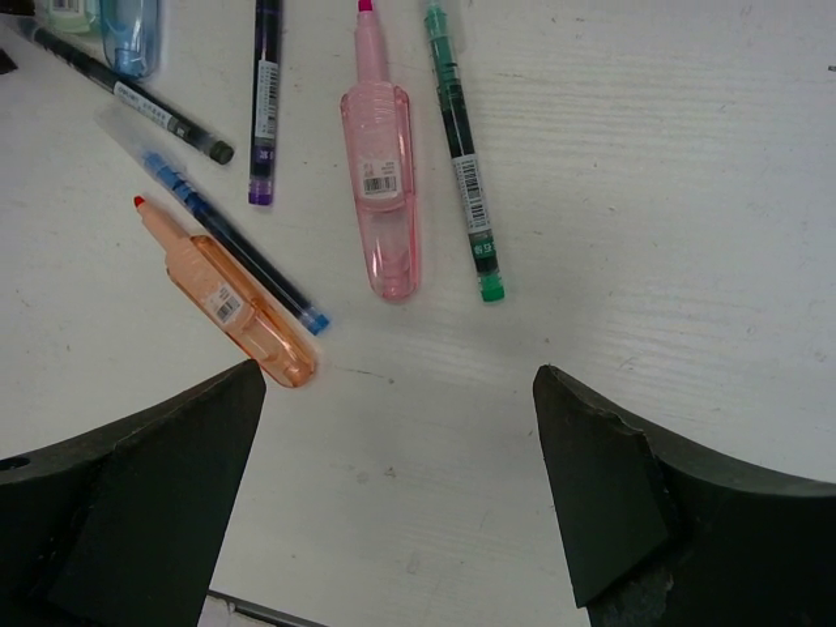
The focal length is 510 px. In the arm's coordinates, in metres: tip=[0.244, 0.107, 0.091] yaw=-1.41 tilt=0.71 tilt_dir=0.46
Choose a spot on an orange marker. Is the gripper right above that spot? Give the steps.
Orange marker: pixel (199, 264)
Going straight down, the gripper lands at: (448, 321)
Gap right in the picture ≈ -0.113 m
Gap up in the picture ≈ 0.023 m
Picture right, in the arm's axes = (cos(yaw), sin(yaw)) = (cos(-1.41), sin(-1.41)) = (0.160, -0.987)
Picture up, in the arm's axes = (-sin(yaw), cos(yaw)) = (0.987, 0.160)
Move = gap right × picture right + gap up × picture up = -0.113 × (0.160, -0.987) + 0.023 × (0.987, 0.160) = (0.005, 0.115) m
Goal = tip + move = (0.244, 0.107) + (0.005, 0.115) = (0.249, 0.222) m
Length of the move = √(0.005² + 0.115²) = 0.115 m
Lined up (within 0.02 m)? 0.115 ≥ 0.02, so no
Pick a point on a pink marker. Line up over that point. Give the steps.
Pink marker: pixel (375, 105)
Going straight down, the gripper lands at: (448, 321)
Gap right in the picture ≈ -0.027 m
Gap up in the picture ≈ 0.088 m
Picture right, in the arm's axes = (cos(yaw), sin(yaw)) = (cos(-1.41), sin(-1.41)) = (0.160, -0.987)
Picture up, in the arm's axes = (-sin(yaw), cos(yaw)) = (0.987, 0.160)
Move = gap right × picture right + gap up × picture up = -0.027 × (0.160, -0.987) + 0.088 × (0.987, 0.160) = (0.083, 0.041) m
Goal = tip + move = (0.244, 0.107) + (0.083, 0.041) = (0.327, 0.148) m
Length of the move = √(0.083² + 0.041²) = 0.093 m
Lined up before moving (within 0.02 m)? 0.093 ≥ 0.02, so no
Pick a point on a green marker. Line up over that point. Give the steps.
Green marker: pixel (451, 97)
Going straight down, the gripper lands at: (448, 321)
Gap right in the picture ≈ 0.001 m
Gap up in the picture ≈ 0.090 m
Picture right, in the arm's axes = (cos(yaw), sin(yaw)) = (cos(-1.41), sin(-1.41)) = (0.160, -0.987)
Picture up, in the arm's axes = (-sin(yaw), cos(yaw)) = (0.987, 0.160)
Move = gap right × picture right + gap up × picture up = 0.001 × (0.160, -0.987) + 0.090 × (0.987, 0.160) = (0.089, 0.013) m
Goal = tip + move = (0.244, 0.107) + (0.089, 0.013) = (0.333, 0.120) m
Length of the move = √(0.089² + 0.013²) = 0.090 m
Lined up before moving (within 0.02 m)? 0.090 ≥ 0.02, so no
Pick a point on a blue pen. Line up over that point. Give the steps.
Blue pen: pixel (149, 156)
Going straight down, the gripper lands at: (448, 321)
Gap right in the picture ≈ -0.137 m
Gap up in the picture ≈ 0.071 m
Picture right, in the arm's axes = (cos(yaw), sin(yaw)) = (cos(-1.41), sin(-1.41)) = (0.160, -0.987)
Picture up, in the arm's axes = (-sin(yaw), cos(yaw)) = (0.987, 0.160)
Move = gap right × picture right + gap up × picture up = -0.137 × (0.160, -0.987) + 0.071 × (0.987, 0.160) = (0.048, 0.147) m
Goal = tip + move = (0.244, 0.107) + (0.048, 0.147) = (0.292, 0.254) m
Length of the move = √(0.048² + 0.147²) = 0.155 m
Lined up before moving (within 0.02 m)? 0.155 ≥ 0.02, so no
